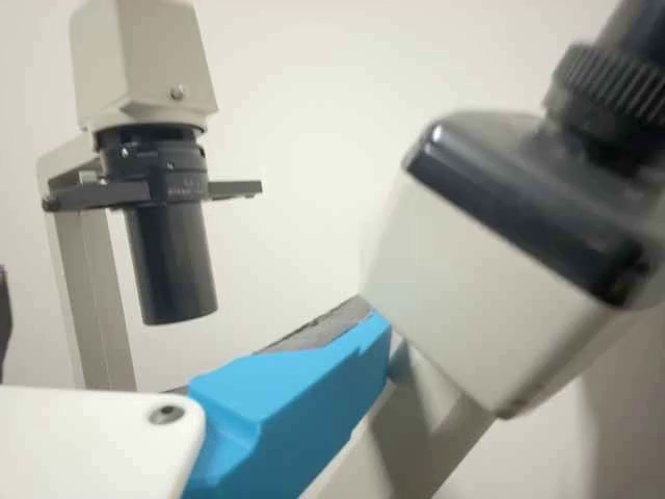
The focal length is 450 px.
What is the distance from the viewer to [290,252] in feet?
1.661

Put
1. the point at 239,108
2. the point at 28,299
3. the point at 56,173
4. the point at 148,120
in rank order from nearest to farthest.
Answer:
the point at 148,120 → the point at 56,173 → the point at 239,108 → the point at 28,299

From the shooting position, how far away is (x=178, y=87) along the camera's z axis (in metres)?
0.255

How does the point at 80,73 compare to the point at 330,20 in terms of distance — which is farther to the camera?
the point at 330,20

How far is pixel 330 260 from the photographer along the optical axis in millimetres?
478

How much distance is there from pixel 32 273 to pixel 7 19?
408 mm

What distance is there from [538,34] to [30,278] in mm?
845

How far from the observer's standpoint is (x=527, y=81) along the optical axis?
36.9cm

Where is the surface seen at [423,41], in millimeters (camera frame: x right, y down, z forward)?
(79, -181, 399)

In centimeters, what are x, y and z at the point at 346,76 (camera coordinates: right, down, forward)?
(1.3, -16.8, 44.2)

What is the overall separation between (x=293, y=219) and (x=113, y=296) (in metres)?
0.198

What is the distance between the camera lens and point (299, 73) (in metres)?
0.468

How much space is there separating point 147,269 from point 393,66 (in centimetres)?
28.5

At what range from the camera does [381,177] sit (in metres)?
0.435

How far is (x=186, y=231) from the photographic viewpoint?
10.67 inches

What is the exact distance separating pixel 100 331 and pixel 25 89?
0.549 meters

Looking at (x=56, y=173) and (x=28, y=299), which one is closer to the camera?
(x=56, y=173)

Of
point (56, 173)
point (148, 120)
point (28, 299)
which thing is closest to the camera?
point (148, 120)

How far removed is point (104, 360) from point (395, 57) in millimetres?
360

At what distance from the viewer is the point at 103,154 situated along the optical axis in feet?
0.856

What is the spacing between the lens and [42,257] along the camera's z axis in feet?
2.554

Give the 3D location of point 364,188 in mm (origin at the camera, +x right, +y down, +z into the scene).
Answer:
(31, -59, 446)
